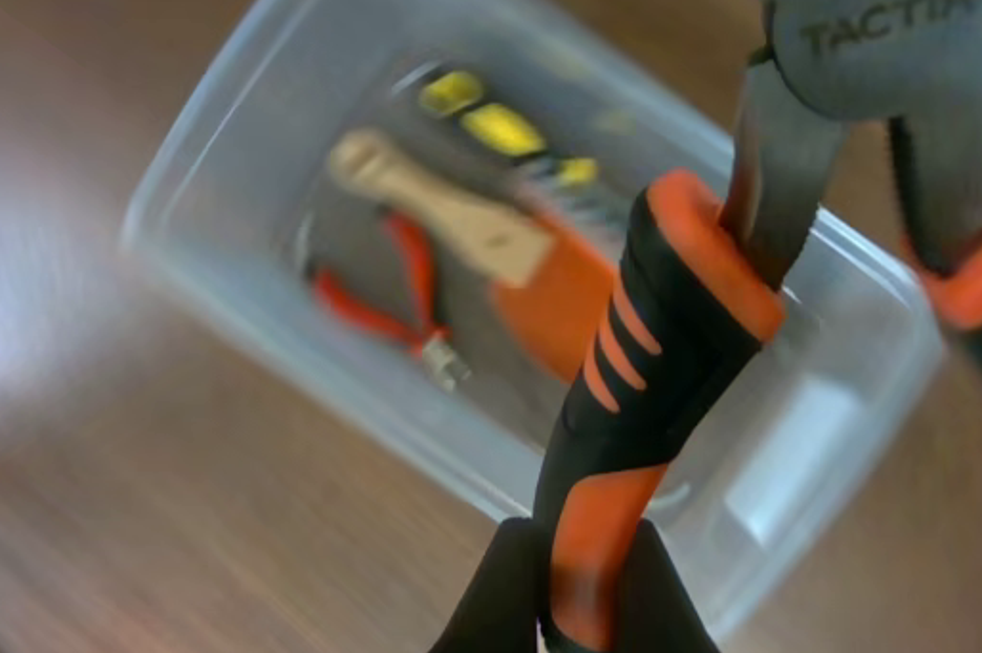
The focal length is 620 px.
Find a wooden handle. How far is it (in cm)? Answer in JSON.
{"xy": [501, 243], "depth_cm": 35.9}
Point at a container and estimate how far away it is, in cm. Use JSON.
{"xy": [786, 449], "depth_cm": 36.1}
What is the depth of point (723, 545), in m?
0.361
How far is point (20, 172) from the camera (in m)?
0.369
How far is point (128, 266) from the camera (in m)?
0.367
